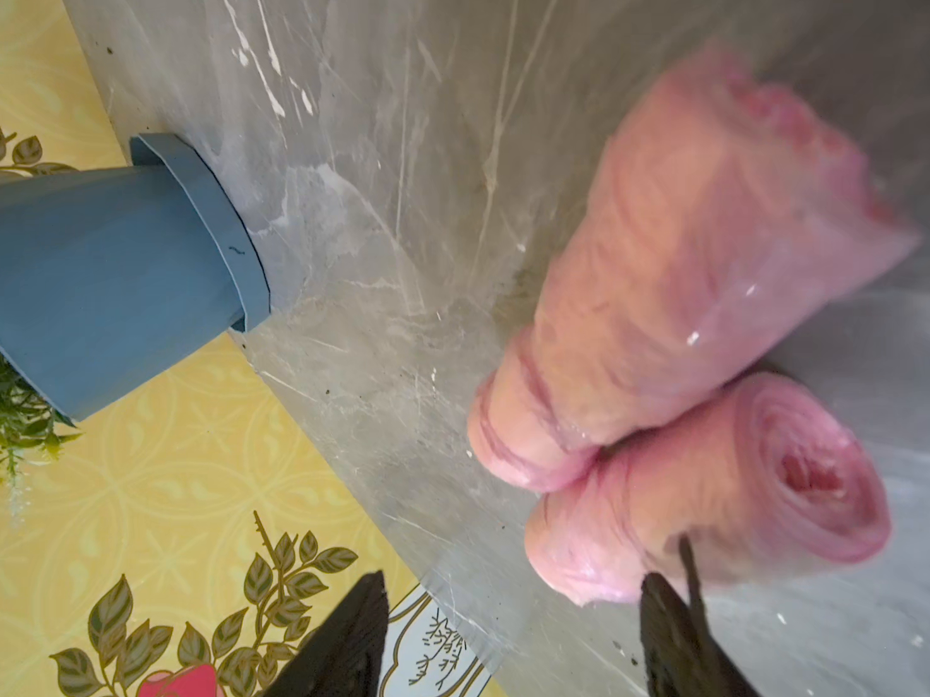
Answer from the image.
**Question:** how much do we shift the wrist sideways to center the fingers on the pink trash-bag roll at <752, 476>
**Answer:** 1.7 inches to the right

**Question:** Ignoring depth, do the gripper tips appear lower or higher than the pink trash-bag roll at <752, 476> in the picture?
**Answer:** lower

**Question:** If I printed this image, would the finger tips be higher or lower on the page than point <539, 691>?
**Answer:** higher

